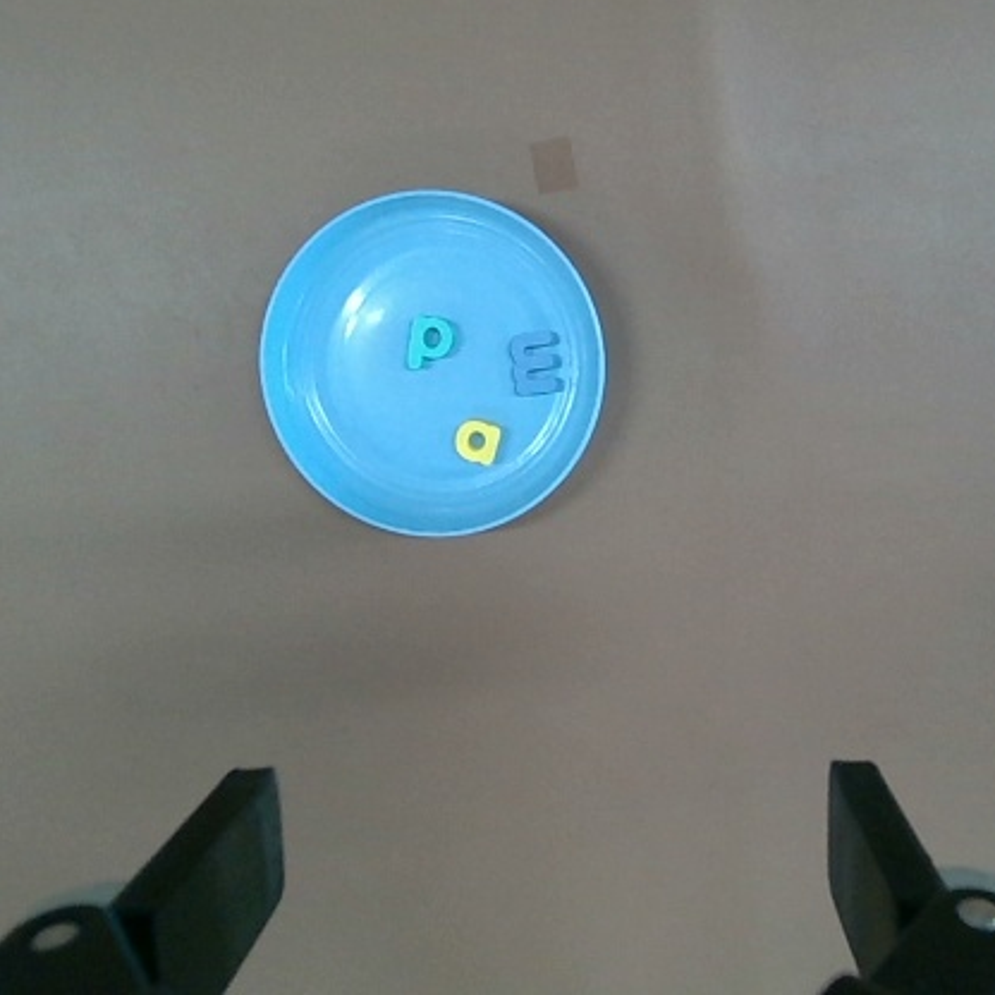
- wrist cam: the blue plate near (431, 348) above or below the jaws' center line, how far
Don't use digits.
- Up: eight centimetres
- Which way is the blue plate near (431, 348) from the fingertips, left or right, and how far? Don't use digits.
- Left: ten centimetres
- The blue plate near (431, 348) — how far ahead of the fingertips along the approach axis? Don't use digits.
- Thirty-nine centimetres
